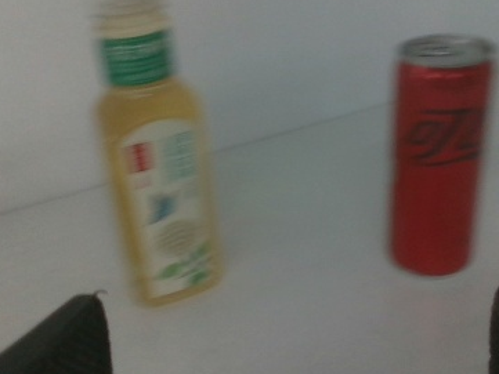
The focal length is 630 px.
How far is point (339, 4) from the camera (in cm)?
61.5
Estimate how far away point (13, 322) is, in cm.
41.7
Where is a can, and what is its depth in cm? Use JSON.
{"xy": [438, 153], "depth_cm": 36.5}
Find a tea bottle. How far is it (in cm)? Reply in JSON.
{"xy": [156, 163], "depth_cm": 36.9}
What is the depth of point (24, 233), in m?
0.52
